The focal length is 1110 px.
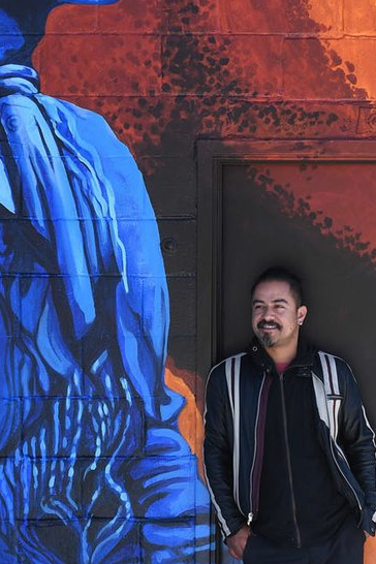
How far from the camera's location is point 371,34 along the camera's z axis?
4.66m

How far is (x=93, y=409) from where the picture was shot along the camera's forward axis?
477 cm

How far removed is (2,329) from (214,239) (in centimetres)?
98

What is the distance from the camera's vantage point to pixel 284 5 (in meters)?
4.68

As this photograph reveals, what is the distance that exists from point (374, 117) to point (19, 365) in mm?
1846

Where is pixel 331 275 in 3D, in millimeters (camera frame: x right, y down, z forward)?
(625, -29, 4812)

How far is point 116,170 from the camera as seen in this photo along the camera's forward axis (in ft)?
15.6

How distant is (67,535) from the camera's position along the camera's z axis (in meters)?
4.78

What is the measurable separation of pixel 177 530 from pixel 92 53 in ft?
6.75

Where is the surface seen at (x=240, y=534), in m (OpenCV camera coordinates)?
(0.21, 1.00, 4.43)

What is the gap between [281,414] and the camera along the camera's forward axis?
175 inches

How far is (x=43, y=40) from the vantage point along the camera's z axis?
4.76 m

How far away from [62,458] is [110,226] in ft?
3.28

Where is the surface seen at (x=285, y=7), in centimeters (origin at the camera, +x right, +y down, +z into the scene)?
(42, -117, 468)

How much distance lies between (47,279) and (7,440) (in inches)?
27.6

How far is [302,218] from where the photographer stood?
15.8 ft

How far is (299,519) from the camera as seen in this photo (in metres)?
4.43

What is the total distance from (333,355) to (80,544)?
4.38 ft
